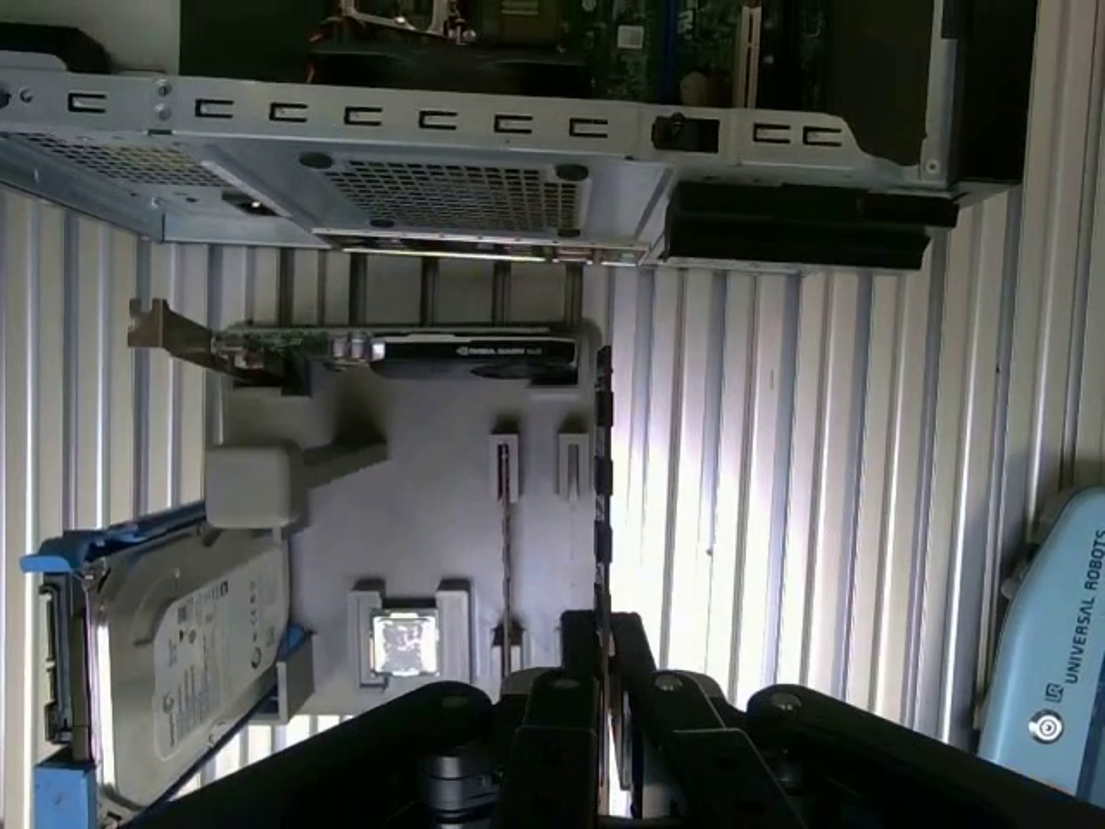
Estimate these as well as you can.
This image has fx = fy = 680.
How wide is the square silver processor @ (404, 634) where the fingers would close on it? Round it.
4 cm

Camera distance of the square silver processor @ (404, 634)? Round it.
36 cm

